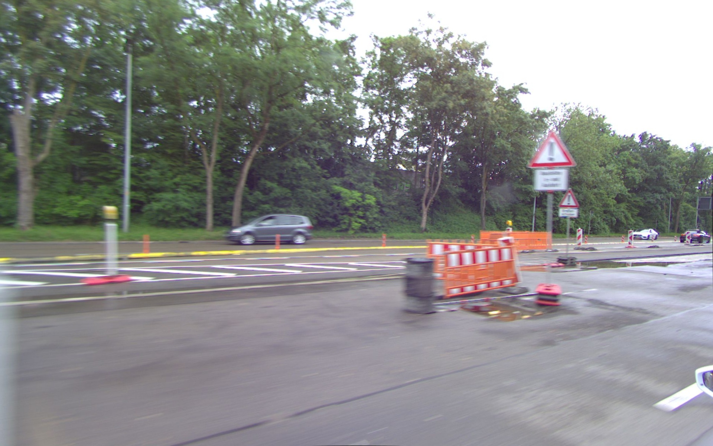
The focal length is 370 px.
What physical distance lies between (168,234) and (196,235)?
4.70 ft

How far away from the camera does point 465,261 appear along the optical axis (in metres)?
7.98

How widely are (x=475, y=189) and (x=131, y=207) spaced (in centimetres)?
3158

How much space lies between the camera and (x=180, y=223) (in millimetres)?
22644

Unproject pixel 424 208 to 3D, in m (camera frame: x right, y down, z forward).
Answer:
(5.53, -1.40, 30.85)

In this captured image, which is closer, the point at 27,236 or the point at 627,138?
the point at 27,236

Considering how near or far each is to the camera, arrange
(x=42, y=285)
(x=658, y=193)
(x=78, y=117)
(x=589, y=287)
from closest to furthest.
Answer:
(x=42, y=285), (x=589, y=287), (x=78, y=117), (x=658, y=193)

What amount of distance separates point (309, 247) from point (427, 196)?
651 inches

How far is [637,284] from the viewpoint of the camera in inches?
383

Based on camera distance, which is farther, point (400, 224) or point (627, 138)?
point (627, 138)

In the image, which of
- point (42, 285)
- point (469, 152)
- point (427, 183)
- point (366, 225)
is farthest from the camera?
point (469, 152)

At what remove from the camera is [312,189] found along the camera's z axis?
25293mm

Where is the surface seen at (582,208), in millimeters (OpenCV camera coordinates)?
(29422, -2162, 48095)

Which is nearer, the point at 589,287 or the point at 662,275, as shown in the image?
the point at 589,287

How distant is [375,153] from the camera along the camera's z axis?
33.3 m

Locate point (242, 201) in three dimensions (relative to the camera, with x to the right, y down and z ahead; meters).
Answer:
(-8.38, -1.70, 26.27)

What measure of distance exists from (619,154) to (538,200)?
19.5 m

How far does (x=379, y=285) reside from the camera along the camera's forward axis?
27.4 feet

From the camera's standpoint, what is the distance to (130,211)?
22.4 m

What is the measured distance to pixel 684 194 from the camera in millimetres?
79740

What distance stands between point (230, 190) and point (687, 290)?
898 inches

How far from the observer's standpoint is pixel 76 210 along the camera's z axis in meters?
19.5

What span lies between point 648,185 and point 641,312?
6514cm
